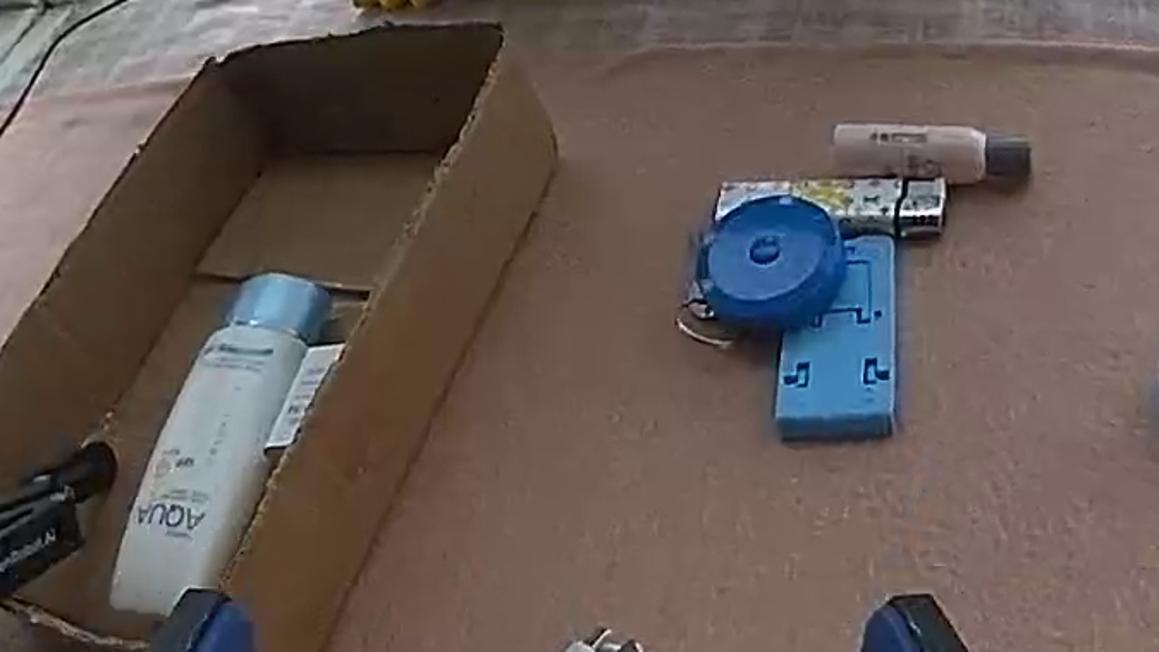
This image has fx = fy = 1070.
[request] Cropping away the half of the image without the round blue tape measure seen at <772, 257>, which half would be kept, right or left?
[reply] Right.
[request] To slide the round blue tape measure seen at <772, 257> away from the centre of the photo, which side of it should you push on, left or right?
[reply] Left.
